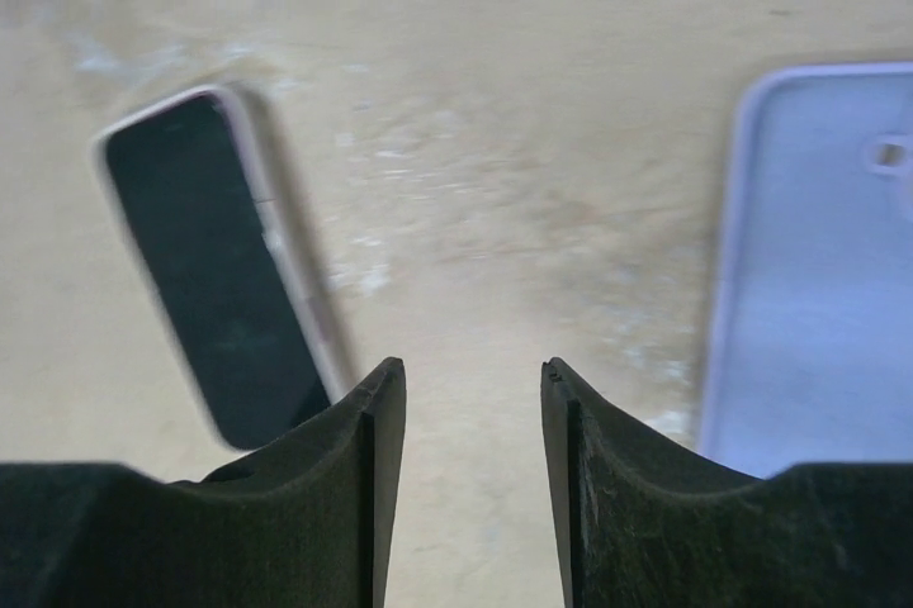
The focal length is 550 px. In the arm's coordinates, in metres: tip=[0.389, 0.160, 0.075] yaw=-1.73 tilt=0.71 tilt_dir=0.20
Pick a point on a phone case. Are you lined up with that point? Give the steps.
Phone case: pixel (859, 284)
Going straight down, the gripper lands at: (524, 315)
Offset right in the picture ~ 0.110 m
Offset up in the picture ~ 0.018 m
Picture right, in the arm's axes = (cos(yaw), sin(yaw)) = (cos(-1.73), sin(-1.73)) = (-0.159, -0.987)
Picture up, in the arm's axes = (-sin(yaw), cos(yaw)) = (0.987, -0.159)
Move = offset right * picture right + offset up * picture up = 0.110 * (-0.159, -0.987) + 0.018 * (0.987, -0.159) = (0.000, -0.111) m
Goal = tip + move = (0.389, 0.160) + (0.000, -0.111) = (0.389, 0.049) m
Length of the move = sqrt(0.000**2 + (-0.111)**2) = 0.111 m
Lined up (within 0.02 m)? 0.111 >= 0.02, so no
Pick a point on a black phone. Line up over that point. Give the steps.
Black phone: pixel (183, 161)
Going straight down, the gripper lands at: (524, 315)
Offset right in the picture ~ -0.134 m
Offset up in the picture ~ 0.058 m
Picture right, in the arm's axes = (cos(yaw), sin(yaw)) = (cos(-1.73), sin(-1.73)) = (-0.159, -0.987)
Picture up, in the arm's axes = (-sin(yaw), cos(yaw)) = (0.987, -0.159)
Move = offset right * picture right + offset up * picture up = -0.134 * (-0.159, -0.987) + 0.058 * (0.987, -0.159) = (0.079, 0.123) m
Goal = tip + move = (0.389, 0.160) + (0.079, 0.123) = (0.468, 0.283) m
Length of the move = sqrt(0.079**2 + 0.123**2) = 0.146 m
Lined up before moving (within 0.02 m)? 0.146 >= 0.02, so no
